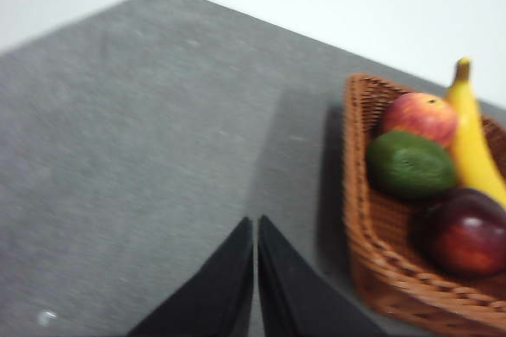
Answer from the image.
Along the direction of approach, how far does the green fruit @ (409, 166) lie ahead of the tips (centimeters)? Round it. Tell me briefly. It's 21 cm.
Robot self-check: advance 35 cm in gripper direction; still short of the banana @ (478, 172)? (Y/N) N
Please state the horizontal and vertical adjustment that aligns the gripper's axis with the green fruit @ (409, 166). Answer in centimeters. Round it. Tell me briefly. Move 14 cm right and 8 cm down.
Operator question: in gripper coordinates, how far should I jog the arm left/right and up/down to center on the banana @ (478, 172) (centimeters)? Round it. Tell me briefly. The gripper should go 21 cm right and 9 cm down.
